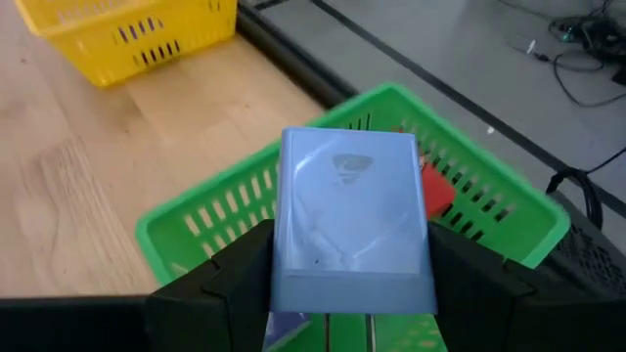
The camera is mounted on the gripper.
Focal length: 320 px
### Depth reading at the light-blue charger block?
~8.0 cm

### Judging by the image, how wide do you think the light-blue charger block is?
~4.2 cm

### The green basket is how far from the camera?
~14.9 cm

